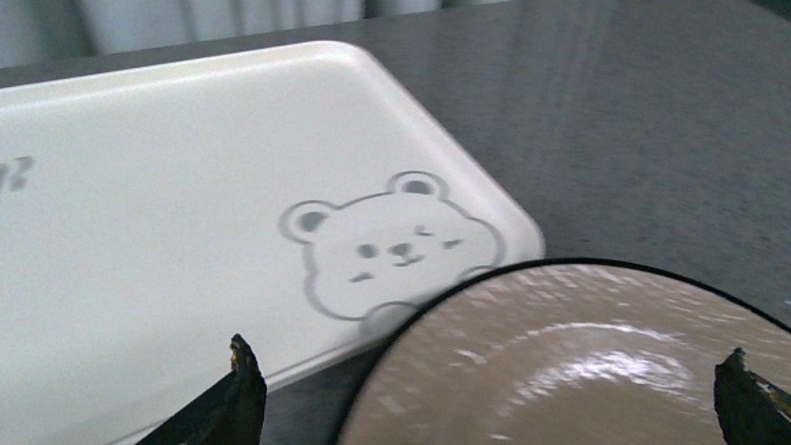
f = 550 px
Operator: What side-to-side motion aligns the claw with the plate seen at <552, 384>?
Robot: 38 mm to the right.
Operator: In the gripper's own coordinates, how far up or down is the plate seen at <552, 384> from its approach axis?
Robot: 80 mm down.
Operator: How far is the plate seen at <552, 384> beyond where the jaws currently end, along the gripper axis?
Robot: Around 87 mm.
